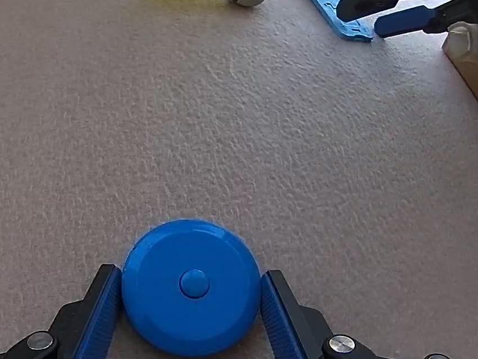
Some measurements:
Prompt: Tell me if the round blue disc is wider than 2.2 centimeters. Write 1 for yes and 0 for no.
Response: 1

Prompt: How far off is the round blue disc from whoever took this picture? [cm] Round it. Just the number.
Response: 11

